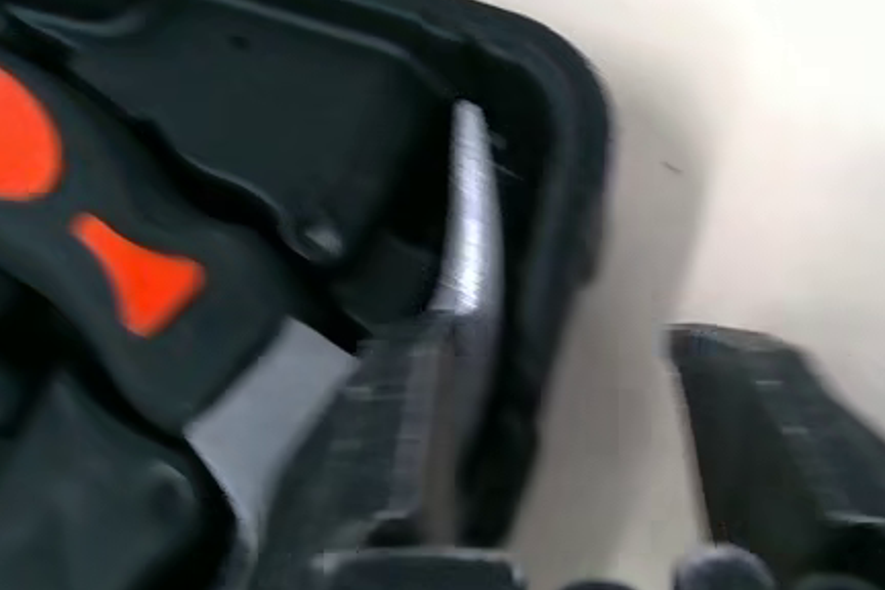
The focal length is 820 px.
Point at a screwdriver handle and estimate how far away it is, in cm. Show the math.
Position in the image: (50, 189)
Endpoints: (8, 271), (136, 139)
Span in pixels = √((136 − 8)² + (271 − 139)²) = 184 px
Actual span ≈ 3.0 cm
Distance from the camera = focal length × actual span ÷ span in pixels = 820 × 3.0 ÷ 184 = 13.4 cm
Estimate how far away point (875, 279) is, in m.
0.125
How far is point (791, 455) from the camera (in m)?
0.076
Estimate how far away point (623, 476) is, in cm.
12.3
